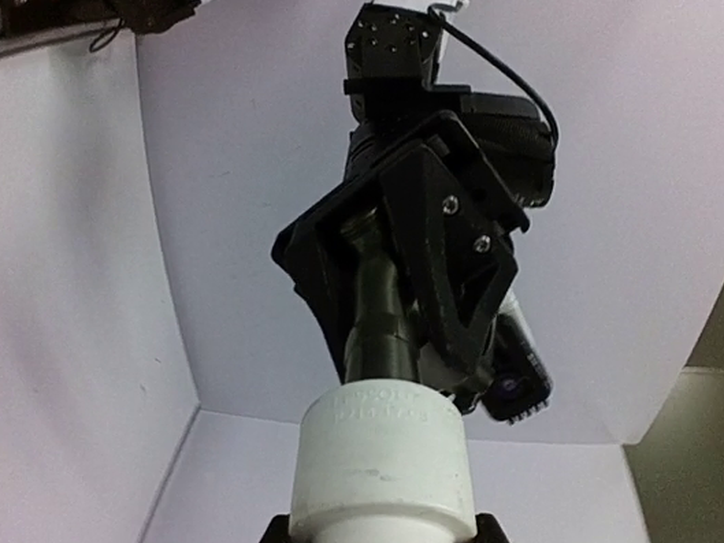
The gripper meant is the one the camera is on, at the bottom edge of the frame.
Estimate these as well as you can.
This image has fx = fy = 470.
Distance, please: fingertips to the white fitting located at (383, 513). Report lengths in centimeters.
Approx. 2.3 centimeters.
